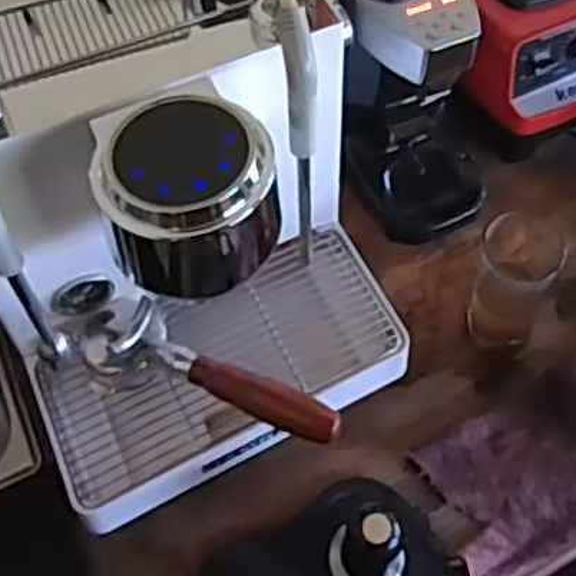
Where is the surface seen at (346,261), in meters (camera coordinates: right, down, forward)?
(0.054, -0.027, 0.774)

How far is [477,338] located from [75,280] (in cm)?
36.1

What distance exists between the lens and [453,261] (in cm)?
85.4

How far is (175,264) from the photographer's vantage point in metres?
0.562

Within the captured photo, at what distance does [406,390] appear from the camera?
783 millimetres

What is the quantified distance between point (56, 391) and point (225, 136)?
0.311m

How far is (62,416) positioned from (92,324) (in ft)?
0.238

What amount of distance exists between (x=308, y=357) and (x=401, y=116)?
253 mm

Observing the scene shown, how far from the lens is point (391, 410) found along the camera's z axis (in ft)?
2.521

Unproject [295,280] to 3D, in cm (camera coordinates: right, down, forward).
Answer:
(0.9, -1.1, 77.1)

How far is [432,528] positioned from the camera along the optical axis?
0.724 metres

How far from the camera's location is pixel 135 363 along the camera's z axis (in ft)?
2.321

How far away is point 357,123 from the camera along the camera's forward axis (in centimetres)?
84.5

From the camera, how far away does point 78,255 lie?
2.231 ft

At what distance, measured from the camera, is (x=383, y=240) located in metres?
0.870

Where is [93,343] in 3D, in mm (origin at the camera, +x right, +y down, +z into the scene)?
(-151, 38, 719)
